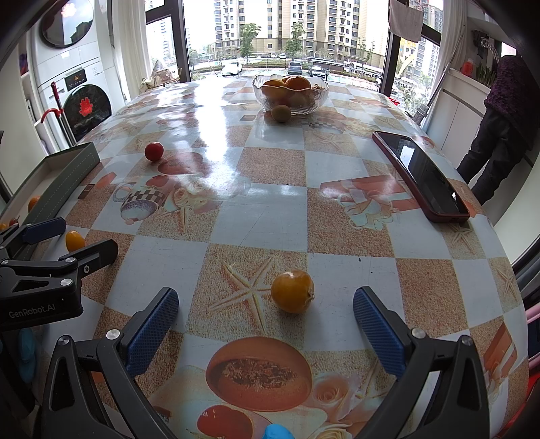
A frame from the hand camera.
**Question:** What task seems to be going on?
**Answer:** Picking up small round fruits

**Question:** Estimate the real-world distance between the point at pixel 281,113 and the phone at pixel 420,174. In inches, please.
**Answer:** 7.6 inches

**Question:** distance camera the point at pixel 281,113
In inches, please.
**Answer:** 9.7 inches

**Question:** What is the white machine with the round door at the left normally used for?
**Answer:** Washing or drying clothes

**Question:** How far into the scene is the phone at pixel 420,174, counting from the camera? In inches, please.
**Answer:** 7.0 inches

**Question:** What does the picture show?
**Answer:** A gripper is over a checkered tablecloth with small round fruits, a phone, a tray and a bowl of fruit on it, in a room with large windows.

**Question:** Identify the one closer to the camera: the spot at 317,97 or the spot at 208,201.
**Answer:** The spot at 208,201

